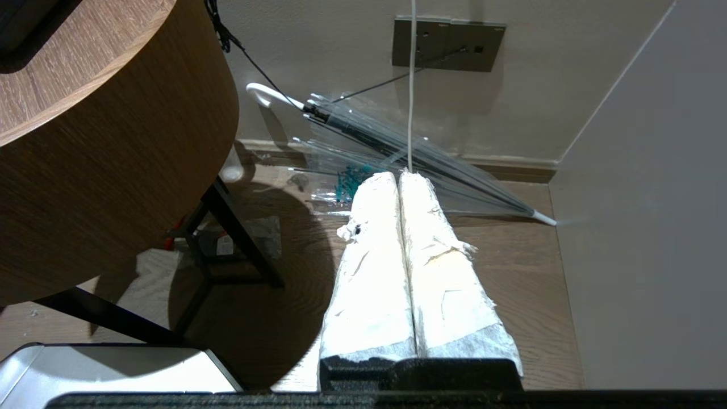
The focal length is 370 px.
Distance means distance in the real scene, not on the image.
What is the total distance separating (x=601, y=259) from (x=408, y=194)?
2.276 ft

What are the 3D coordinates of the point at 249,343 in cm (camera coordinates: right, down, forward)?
(-22.7, 26.9, 72.7)

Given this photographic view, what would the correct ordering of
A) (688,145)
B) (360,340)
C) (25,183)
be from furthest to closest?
(688,145), (25,183), (360,340)

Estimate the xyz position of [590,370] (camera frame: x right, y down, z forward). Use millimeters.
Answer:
(419, 300, 674)

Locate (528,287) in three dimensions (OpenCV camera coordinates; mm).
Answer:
(350, 169, 779)

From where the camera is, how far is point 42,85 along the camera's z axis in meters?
0.242

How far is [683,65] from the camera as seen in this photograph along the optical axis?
0.487 m

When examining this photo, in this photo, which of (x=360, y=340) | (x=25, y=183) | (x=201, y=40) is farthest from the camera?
(x=201, y=40)

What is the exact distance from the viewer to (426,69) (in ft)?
2.143

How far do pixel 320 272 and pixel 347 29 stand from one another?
1.564 ft

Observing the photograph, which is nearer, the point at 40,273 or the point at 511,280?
the point at 40,273

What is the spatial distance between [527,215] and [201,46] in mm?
744

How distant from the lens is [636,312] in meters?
0.555

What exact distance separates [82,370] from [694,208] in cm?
79.5

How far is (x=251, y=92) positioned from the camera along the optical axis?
0.739 metres

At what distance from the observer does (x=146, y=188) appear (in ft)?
1.001

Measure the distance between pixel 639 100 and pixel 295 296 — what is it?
706 mm

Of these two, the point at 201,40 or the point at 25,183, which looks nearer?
the point at 25,183

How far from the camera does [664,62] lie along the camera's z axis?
0.521 meters

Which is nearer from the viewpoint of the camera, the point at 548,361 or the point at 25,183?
the point at 25,183

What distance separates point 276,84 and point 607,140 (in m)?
0.627

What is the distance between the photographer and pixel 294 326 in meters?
0.741

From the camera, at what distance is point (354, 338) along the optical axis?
69 millimetres
